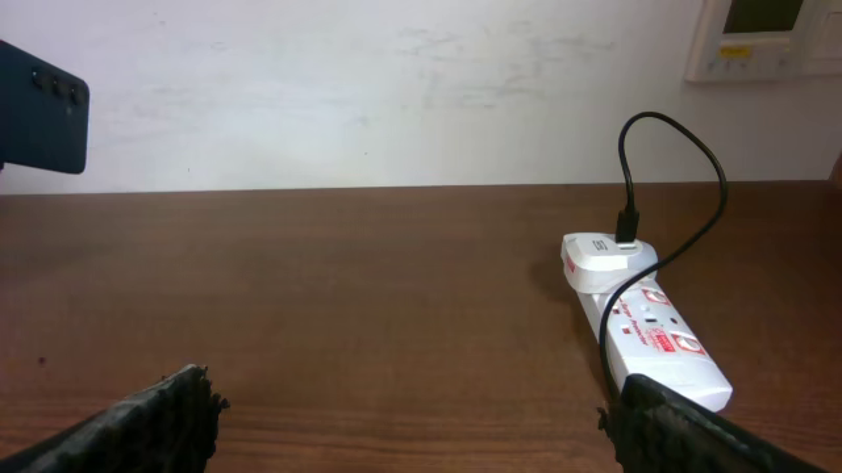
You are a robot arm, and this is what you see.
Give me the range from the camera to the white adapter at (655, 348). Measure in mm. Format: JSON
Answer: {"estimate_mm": 296}
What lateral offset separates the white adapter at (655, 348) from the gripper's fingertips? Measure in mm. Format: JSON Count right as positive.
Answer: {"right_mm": 165}
